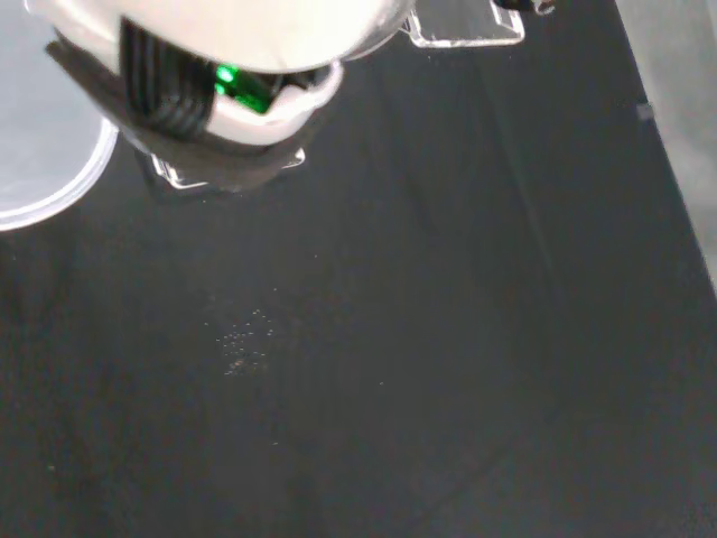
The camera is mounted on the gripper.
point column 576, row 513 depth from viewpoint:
0.540 m
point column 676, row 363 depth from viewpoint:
0.707 m
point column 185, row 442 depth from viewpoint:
0.344 m
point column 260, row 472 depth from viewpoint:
0.368 m
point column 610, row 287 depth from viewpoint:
0.652 m
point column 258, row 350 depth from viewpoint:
0.383 m
